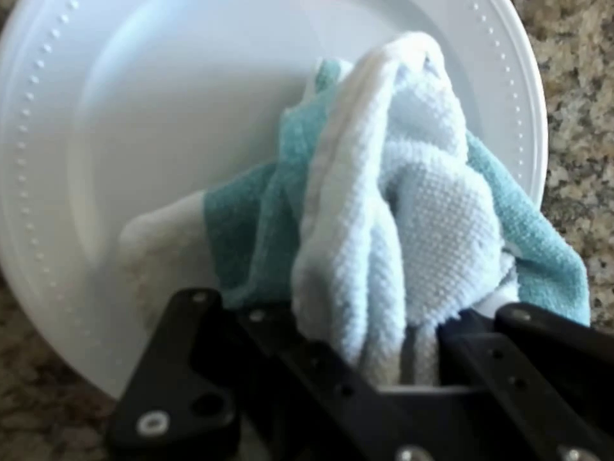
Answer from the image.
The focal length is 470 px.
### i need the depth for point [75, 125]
14.0 centimeters

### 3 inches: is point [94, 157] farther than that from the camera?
Yep

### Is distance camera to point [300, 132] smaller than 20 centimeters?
Yep

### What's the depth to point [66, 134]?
13.9 centimeters

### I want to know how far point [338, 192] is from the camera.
10.3 centimeters

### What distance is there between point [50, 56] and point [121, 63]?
1.9 centimeters

